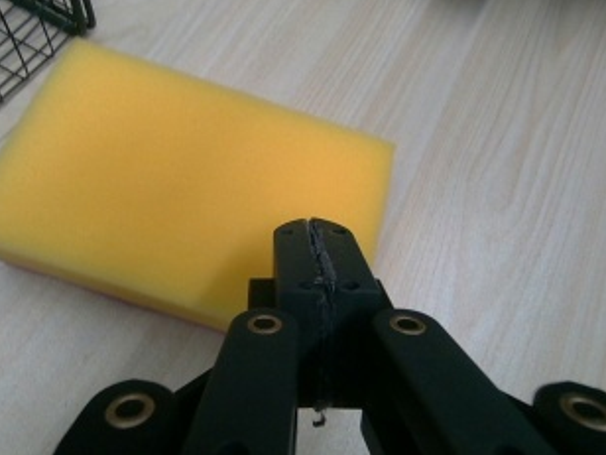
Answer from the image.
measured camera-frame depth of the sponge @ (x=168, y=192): 11.8 centimetres
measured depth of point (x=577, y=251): 17.7 centimetres
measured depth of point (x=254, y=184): 12.6 centimetres
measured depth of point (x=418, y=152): 17.8 centimetres
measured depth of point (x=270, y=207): 12.0 centimetres
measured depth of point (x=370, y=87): 18.6 centimetres
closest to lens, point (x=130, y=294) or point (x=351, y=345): point (x=351, y=345)
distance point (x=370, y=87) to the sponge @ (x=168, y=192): 10.8 centimetres
